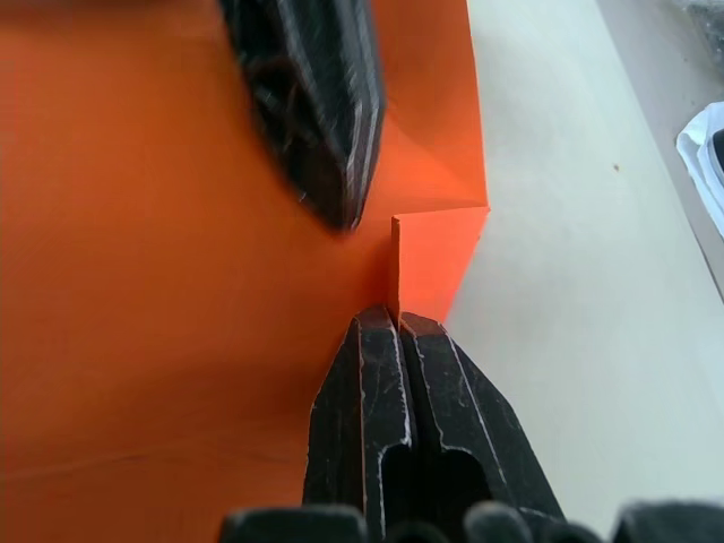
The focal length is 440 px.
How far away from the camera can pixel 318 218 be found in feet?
0.356

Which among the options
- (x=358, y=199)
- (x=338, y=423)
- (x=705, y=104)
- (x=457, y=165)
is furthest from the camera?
(x=705, y=104)

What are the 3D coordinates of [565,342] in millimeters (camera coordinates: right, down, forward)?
(62, 23, 134)

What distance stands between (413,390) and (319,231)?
0.177 feet

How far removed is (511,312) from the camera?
0.127 metres

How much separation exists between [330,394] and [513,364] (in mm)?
71

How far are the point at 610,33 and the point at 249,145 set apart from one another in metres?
0.211

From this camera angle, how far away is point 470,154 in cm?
13.8

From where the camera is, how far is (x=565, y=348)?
0.436 ft

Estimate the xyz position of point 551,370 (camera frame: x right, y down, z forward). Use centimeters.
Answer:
(5.5, 3.0, 12.7)

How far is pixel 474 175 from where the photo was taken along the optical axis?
13.9 centimetres

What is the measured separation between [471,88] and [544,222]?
0.051 metres

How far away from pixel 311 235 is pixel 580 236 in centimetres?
10.2

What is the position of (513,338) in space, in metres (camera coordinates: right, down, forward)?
(0.042, 0.020, 0.124)

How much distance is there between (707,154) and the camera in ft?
0.753

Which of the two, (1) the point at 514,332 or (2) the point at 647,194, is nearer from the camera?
(1) the point at 514,332

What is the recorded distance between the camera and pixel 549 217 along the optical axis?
15.1cm

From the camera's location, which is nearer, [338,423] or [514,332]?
[338,423]

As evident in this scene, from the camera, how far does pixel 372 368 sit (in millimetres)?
68

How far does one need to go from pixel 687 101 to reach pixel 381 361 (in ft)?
0.889

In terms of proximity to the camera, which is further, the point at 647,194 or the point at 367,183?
the point at 647,194

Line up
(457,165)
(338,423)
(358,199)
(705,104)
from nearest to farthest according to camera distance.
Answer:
(338,423), (358,199), (457,165), (705,104)

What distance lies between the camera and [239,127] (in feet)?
0.344
